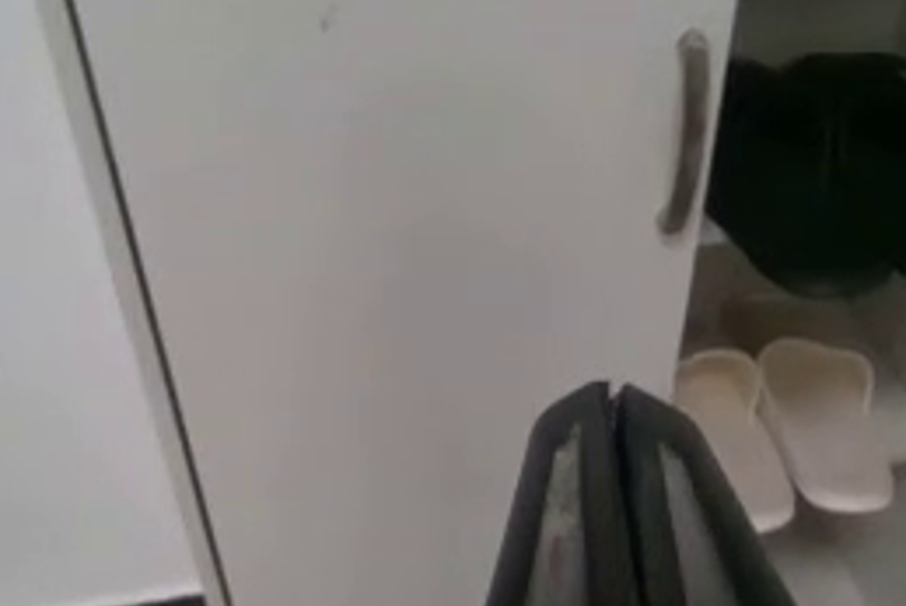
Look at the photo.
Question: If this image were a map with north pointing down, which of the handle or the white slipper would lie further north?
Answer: the white slipper

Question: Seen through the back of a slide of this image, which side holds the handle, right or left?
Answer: left

